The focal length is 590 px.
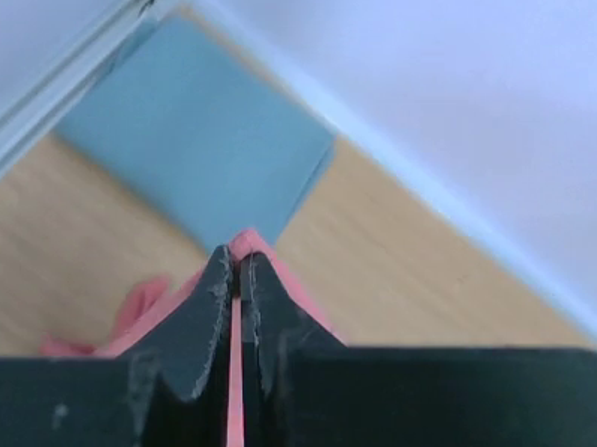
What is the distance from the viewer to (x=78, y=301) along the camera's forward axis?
0.553 metres

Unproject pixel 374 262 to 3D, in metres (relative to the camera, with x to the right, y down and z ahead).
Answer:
(0.091, 0.046, 0.725)

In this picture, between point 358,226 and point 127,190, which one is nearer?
point 127,190

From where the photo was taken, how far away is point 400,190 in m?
0.780

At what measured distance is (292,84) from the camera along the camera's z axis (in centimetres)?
75.9

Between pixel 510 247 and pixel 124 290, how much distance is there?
0.525 m

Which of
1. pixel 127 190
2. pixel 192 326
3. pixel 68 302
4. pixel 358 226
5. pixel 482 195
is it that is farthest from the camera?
pixel 482 195

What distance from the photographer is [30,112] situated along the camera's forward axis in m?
0.591

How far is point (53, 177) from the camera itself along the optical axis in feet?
1.894

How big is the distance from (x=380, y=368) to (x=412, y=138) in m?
0.752

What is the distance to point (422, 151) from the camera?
772 millimetres

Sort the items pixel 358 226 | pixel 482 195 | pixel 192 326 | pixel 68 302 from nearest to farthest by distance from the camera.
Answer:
pixel 192 326
pixel 68 302
pixel 358 226
pixel 482 195

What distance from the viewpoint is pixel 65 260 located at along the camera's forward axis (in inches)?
21.97

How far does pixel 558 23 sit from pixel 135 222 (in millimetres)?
458

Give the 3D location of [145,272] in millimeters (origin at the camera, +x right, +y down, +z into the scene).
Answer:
(-156, 50, 592)

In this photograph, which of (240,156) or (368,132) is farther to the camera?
(368,132)

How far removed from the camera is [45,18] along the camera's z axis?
1.805 ft

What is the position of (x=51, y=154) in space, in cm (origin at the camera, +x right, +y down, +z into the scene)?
(-25.4, -7.1, 58.3)

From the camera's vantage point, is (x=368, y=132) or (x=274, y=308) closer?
(x=274, y=308)

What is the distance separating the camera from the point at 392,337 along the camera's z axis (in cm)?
70.2

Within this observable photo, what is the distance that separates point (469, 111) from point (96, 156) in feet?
1.381

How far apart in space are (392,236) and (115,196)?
0.344 meters

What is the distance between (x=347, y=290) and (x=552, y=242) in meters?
0.294
